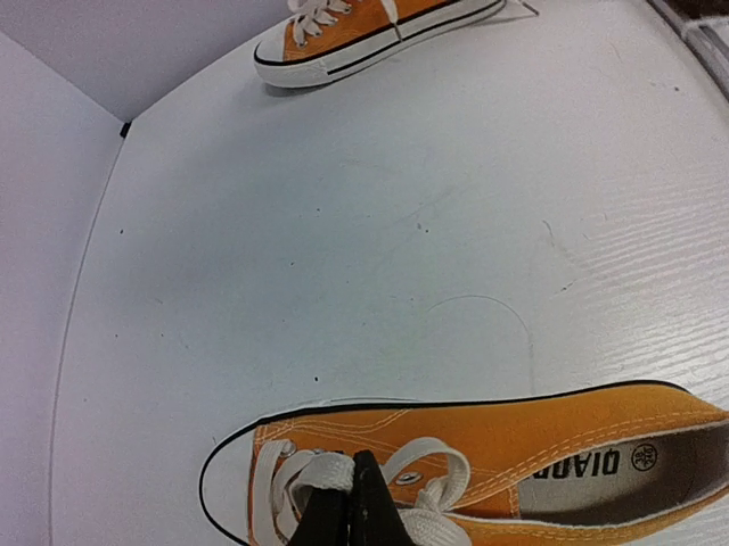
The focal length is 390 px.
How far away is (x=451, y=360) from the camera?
0.610ft

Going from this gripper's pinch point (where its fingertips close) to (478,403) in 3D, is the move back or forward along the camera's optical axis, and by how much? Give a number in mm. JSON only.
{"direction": "forward", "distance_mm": 78}

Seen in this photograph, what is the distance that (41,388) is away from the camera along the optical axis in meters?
0.400

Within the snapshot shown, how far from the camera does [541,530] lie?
93mm

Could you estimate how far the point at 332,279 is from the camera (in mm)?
240

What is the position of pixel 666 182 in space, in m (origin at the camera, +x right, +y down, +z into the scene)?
(0.168, -0.045, 0.159)

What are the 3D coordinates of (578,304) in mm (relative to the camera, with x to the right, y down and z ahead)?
(107, 18, 165)

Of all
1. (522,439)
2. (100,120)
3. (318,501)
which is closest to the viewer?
(318,501)

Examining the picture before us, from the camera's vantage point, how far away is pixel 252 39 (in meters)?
0.454

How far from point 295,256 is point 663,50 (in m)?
0.302

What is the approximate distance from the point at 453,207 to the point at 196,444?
0.237 meters

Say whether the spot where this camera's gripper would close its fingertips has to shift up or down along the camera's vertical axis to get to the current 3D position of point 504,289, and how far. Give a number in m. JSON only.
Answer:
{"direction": "up", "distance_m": 0.040}

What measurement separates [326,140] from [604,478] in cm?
28.0

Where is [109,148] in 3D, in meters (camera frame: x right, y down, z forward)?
(-0.439, -0.211, 0.580)

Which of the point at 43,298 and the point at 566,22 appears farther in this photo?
the point at 43,298

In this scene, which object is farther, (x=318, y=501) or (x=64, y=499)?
(x=64, y=499)

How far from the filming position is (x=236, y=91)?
40.5 cm

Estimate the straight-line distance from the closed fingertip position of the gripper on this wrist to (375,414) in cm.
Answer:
7.0

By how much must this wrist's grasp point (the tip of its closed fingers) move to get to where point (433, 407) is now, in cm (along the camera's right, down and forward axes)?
(3.3, 0.8, 6.0)

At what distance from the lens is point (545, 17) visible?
0.778ft

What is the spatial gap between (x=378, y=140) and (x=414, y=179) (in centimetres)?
4.8

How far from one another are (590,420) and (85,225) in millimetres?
668

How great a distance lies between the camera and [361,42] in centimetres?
28.3

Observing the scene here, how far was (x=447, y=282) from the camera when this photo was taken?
0.203m

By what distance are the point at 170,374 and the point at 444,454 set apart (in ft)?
0.792

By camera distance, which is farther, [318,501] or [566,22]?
[566,22]

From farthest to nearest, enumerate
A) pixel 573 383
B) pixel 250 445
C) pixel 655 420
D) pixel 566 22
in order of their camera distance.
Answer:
pixel 566 22, pixel 250 445, pixel 573 383, pixel 655 420
